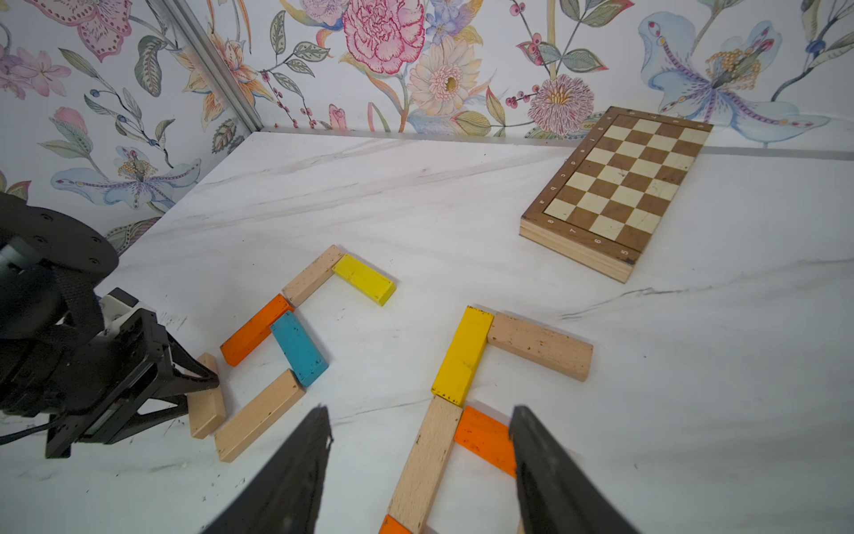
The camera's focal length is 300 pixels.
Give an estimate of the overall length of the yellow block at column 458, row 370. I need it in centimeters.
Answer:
It measures roughly 9 cm.
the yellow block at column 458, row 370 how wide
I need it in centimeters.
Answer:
roughly 3 cm
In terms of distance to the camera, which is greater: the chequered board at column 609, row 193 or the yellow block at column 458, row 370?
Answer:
The chequered board lies farther out.
